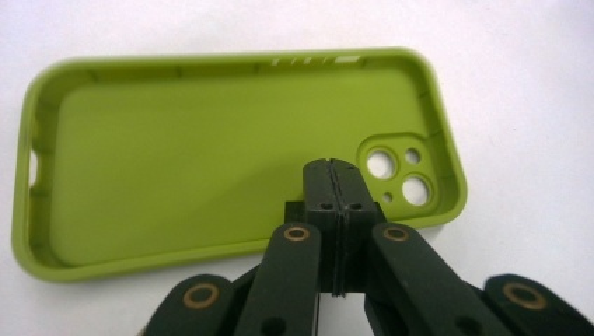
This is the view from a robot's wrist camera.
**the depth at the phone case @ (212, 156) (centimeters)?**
12.0 cm

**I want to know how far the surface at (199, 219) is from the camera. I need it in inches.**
4.4 in

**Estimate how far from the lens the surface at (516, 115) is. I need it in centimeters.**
15.5 cm

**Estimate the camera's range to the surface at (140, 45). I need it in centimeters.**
13.3 cm

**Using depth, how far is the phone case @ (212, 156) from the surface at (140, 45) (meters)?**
0.062 m

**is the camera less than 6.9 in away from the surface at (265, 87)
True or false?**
true

